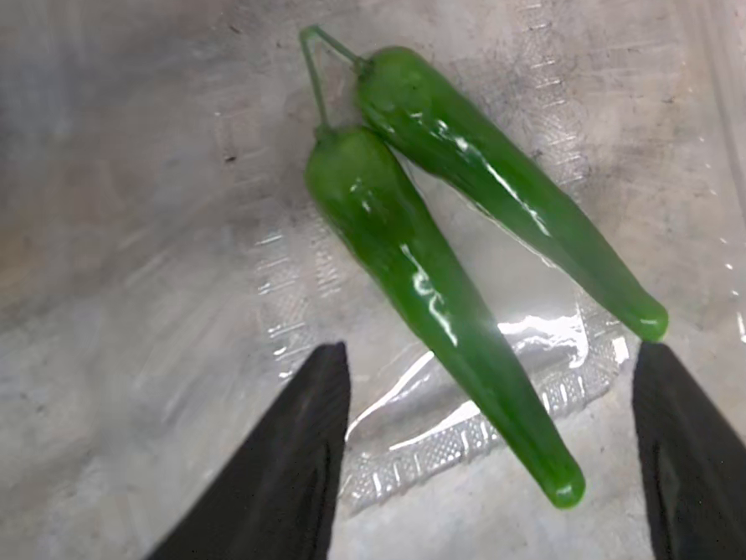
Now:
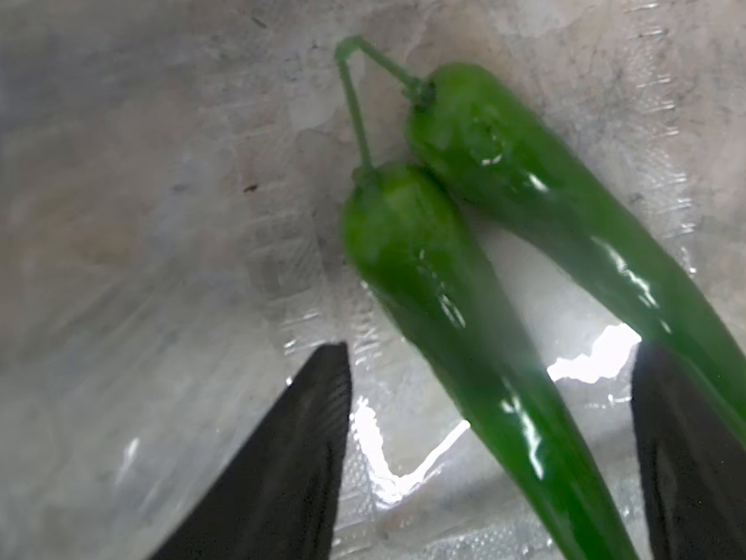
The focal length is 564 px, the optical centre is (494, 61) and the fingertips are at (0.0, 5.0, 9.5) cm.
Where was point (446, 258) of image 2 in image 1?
[390, 194]
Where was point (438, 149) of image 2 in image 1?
[378, 107]
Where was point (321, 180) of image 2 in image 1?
[286, 151]
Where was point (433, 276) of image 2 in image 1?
[379, 204]
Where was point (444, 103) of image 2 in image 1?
[380, 74]
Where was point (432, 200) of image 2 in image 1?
[375, 147]
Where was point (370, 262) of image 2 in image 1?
[331, 199]
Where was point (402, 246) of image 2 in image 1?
[354, 184]
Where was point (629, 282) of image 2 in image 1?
[532, 214]
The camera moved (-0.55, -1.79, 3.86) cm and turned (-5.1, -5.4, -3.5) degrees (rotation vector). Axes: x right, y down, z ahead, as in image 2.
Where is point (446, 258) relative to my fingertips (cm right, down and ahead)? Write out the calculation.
In image 1: (390, 194)
Lens distortion: small
Corrected for the turn = (390, 194) rotated by (5.1, 5.4, 3.5) degrees = (439, 136)
Shift in y = 136 - 258 = -122 px
Pixels from centre = 136 - 61 = 75 px
Depth = (focal length * move down - pixels from centre * move ahead) / shift = (564 * (-1.79) - 75 * 3.86) / (-122) = (-1009.56 - 289.5) / (-122) = -1299.06 / (-122) = 10.6 cm
Right of the camera: about -0.9 cm
Down from the camera: about 3.5 cm
Offset = (right, down, depth) - fingertips = (-0.9, 3.5, 10.6) - (0.0, 5.0, 9.5) = (-0.9, -1.5, 1.1) cm
Between the fingers? no
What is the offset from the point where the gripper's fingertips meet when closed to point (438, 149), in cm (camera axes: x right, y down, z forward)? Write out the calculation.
In image 1: (378, 107)
Lens distortion: small
Corrected for the turn = (378, 107) rotated by (5.1, 5.4, 3.5) degrees = (432, 51)
Shift in y = 51 - 149 = -98 px
Pixels from centre = 51 - 61 = -10 px
Depth = (focal length * move down - pixels from centre * move ahead) / shift = (564 * (-1.79) - (-10) * 3.86) / (-98) = (-1009.56 - (-38.6)) / (-98) = -970.96 / (-98) = 9.9 cm
Right of the camera = (x - centre x) * depth / focal length = (438 - 494) * 9.9 / 564 = -1.0 cm
Down from the camera = (y - centre y) * depth / focal length = (149 - 61) * 9.9 / 564 = 1.5 cm
Offset = (right, down, depth) - fingertips = (-1.0, 1.5, 9.9) - (0.0, 5.0, 9.5) = (-1.0, -3.5, 0.4) cm
Between the fingers? no
